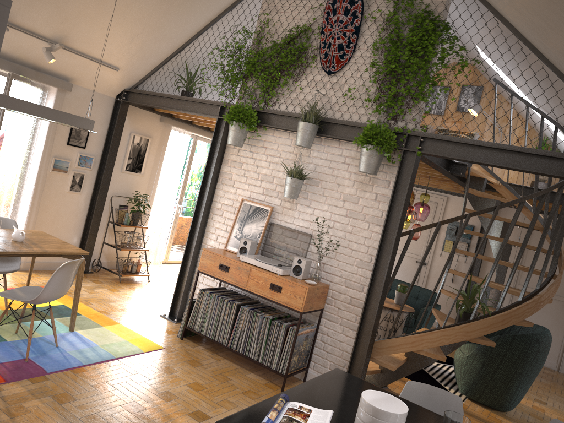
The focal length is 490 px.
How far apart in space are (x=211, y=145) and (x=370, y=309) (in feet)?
8.31

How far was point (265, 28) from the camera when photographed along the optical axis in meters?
5.47

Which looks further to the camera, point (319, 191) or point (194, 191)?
point (194, 191)

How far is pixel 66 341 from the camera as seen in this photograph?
4.21 m

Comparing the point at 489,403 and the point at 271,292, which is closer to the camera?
the point at 271,292

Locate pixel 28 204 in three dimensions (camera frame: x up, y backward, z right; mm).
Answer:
(-164, -5792, -3004)

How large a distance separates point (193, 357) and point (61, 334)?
1.20 m

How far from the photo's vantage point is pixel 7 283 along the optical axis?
536 cm

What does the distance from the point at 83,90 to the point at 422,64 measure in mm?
4162

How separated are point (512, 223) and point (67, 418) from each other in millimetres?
3808

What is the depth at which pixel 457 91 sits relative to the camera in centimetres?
894

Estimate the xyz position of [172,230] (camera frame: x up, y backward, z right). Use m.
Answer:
(-0.68, -8.30, -1.87)

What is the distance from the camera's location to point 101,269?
6943 mm

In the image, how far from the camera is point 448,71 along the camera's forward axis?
906 centimetres

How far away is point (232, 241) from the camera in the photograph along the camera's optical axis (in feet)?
17.1

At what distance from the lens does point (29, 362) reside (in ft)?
12.1

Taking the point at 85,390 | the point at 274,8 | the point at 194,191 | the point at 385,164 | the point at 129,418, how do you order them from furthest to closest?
the point at 194,191
the point at 274,8
the point at 385,164
the point at 85,390
the point at 129,418

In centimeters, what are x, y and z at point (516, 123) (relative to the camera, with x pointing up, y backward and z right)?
(116, -835, 401)

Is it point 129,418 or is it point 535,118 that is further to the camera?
point 535,118

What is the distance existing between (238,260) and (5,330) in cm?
209

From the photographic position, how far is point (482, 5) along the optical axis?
14.7 ft

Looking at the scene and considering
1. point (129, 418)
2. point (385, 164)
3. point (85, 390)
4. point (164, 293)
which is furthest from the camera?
point (164, 293)

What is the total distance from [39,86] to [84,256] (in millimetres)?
2251
